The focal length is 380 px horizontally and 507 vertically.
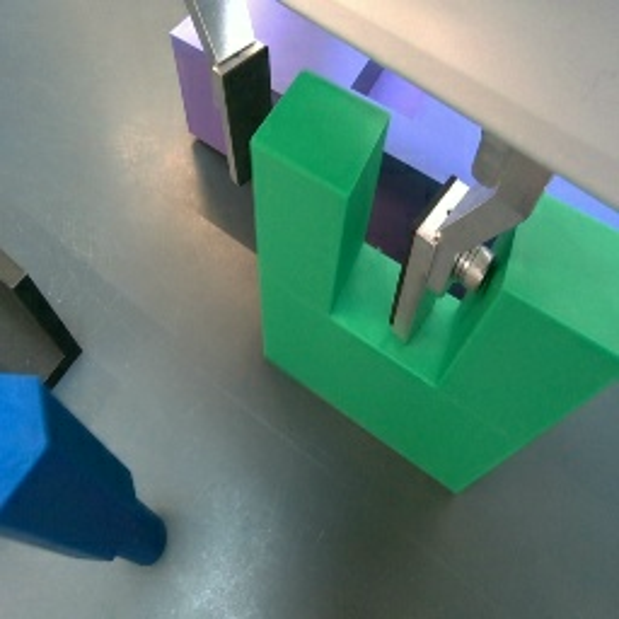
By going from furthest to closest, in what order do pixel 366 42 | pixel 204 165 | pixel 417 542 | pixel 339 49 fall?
pixel 204 165, pixel 339 49, pixel 417 542, pixel 366 42

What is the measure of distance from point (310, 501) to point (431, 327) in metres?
0.075

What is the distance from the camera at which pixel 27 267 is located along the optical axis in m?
0.201

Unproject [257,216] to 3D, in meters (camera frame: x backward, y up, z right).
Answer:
(-0.125, 0.023, -0.015)

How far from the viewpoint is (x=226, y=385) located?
0.180m

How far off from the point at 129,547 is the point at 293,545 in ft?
0.208

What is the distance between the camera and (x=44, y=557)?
14.8 cm

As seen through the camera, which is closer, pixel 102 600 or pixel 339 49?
pixel 102 600

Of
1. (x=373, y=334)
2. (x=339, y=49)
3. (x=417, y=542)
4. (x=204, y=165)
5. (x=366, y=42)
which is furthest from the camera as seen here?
(x=204, y=165)

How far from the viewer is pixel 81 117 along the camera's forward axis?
0.249 metres

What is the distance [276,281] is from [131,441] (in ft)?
0.289

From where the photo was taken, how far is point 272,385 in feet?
0.593

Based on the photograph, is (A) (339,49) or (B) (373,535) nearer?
(B) (373,535)

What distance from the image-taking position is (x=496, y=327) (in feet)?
0.316

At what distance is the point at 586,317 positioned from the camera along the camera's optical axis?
86mm

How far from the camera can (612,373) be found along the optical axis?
0.086 m

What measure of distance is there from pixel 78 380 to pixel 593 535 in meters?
0.236

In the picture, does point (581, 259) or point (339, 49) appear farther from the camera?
point (339, 49)

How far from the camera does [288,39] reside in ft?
0.664

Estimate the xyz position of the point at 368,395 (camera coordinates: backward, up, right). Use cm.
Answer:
(-15.4, -2.6, 2.7)

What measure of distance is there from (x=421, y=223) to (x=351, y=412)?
0.085 metres

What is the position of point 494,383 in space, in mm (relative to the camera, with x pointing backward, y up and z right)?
(-110, -16, 56)

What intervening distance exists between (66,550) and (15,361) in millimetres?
115
